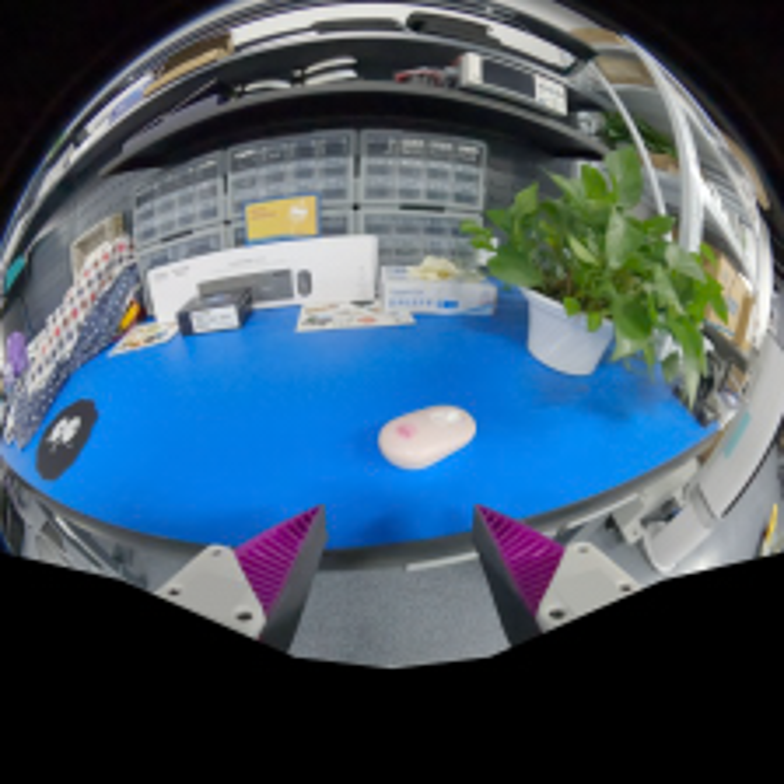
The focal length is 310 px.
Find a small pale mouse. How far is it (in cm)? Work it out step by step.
Pixel: (425, 435)
Opposite edges: (417, 415), (439, 459)
Span in the image = sqrt((439 - 417)**2 + (459 - 415)**2) = 49 px
Actual span ~ 4.5 cm
Depth = focal length * actual span / span in the image = 310 * 4.5 / 49 = 28.5 cm
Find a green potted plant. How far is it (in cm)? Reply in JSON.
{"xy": [589, 271], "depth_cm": 29.1}
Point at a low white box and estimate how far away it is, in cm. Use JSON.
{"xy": [400, 288], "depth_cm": 54.2}
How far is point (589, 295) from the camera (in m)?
0.33
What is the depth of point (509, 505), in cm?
23.9
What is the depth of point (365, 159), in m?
0.50
